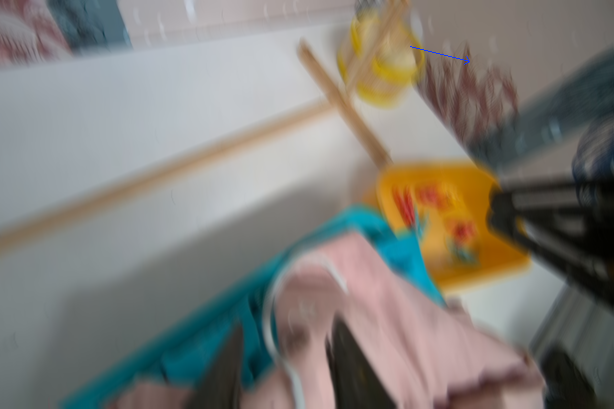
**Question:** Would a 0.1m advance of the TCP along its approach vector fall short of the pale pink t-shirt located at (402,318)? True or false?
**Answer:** false

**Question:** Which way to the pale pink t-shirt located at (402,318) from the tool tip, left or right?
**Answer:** right

